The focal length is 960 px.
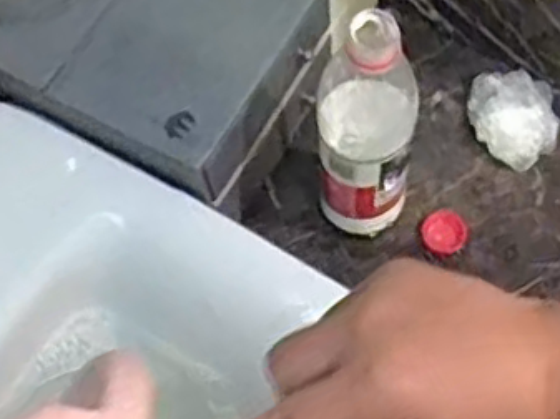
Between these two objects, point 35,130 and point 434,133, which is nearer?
point 35,130

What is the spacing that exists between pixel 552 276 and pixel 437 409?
0.361 meters

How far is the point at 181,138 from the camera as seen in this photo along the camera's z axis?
2.016 feet

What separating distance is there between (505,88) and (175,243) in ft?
0.920

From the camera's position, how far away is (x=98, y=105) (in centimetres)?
62.8

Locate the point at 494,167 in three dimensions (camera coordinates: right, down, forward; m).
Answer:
(0.165, -0.033, 0.733)

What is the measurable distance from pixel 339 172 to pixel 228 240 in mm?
86

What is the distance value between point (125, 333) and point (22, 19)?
221 millimetres

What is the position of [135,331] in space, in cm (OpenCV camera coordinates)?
(-9.5, 8.0, 64.2)

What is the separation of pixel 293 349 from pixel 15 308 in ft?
0.925

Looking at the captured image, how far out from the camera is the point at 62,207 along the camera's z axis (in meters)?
0.642

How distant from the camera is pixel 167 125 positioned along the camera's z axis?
61.9 centimetres

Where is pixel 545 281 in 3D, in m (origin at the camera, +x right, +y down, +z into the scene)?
(0.197, 0.054, 0.701)

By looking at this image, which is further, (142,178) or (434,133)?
(434,133)

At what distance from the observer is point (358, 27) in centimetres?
54.0

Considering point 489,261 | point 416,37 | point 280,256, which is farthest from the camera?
point 416,37

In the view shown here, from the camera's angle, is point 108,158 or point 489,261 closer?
point 108,158

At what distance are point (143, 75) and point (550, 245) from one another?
0.322 m

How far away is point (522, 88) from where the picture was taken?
71.8 cm

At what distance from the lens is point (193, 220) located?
24.92 inches

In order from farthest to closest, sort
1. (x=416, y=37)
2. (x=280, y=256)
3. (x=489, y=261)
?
(x=416, y=37)
(x=489, y=261)
(x=280, y=256)

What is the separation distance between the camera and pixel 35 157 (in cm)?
65.1

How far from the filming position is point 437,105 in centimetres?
76.4
